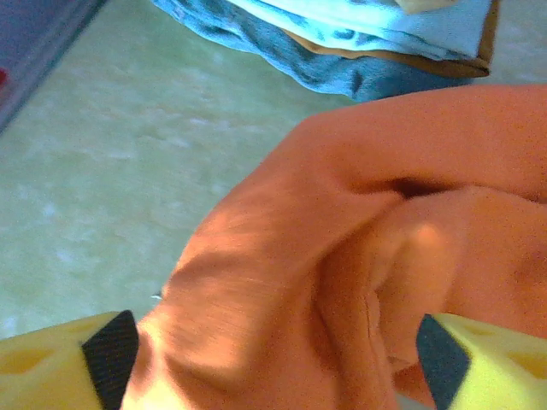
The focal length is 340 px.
[request] Camera distance of the blue cloth at pixel [333, 71]? Measure in meters. Tell me briefly.
[reply] Maybe 0.278 meters.
[request] Is the blue cloth at pixel [333, 71] on the left or right of the gripper as seen in the photo? Answer in a sentence.
[reply] That's right.
[request] Based on the hand-eye camera, up or down to aim at the blue cloth at pixel [333, 71]? Answer in a sentence.
[reply] Head up to aim at the blue cloth at pixel [333, 71].
